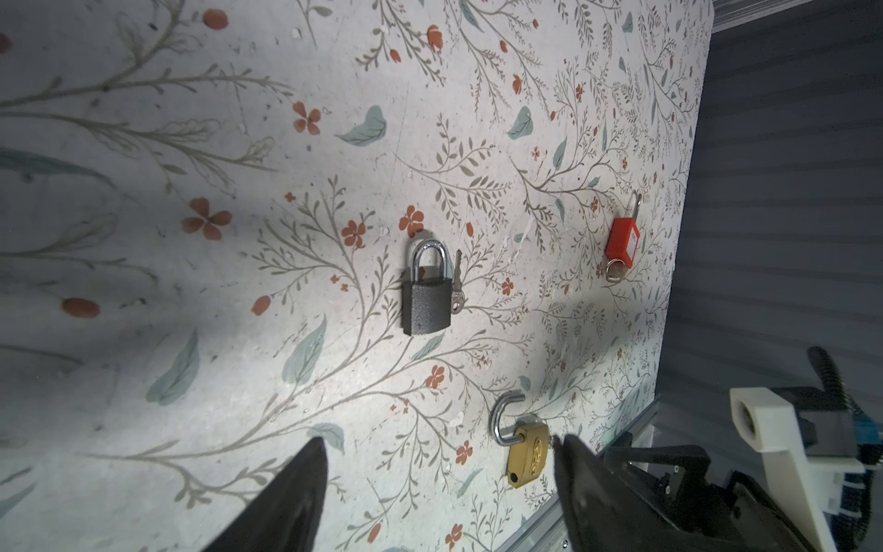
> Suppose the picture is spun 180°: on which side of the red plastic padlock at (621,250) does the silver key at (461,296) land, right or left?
right
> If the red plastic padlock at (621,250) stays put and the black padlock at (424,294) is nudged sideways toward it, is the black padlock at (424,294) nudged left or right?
right
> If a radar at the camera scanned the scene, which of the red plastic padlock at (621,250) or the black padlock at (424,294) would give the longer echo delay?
the red plastic padlock
